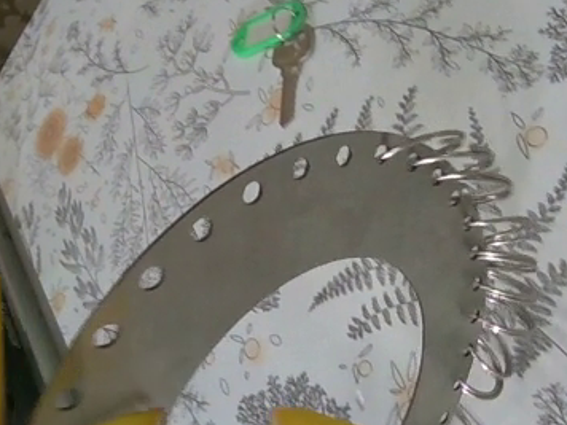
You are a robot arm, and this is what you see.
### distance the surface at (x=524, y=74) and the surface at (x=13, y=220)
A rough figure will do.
37 cm.

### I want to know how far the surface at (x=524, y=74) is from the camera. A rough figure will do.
24 cm.

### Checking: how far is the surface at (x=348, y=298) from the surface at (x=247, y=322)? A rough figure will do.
5 cm.

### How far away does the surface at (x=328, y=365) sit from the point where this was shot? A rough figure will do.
25 cm.

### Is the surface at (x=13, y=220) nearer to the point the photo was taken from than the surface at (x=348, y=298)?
No.

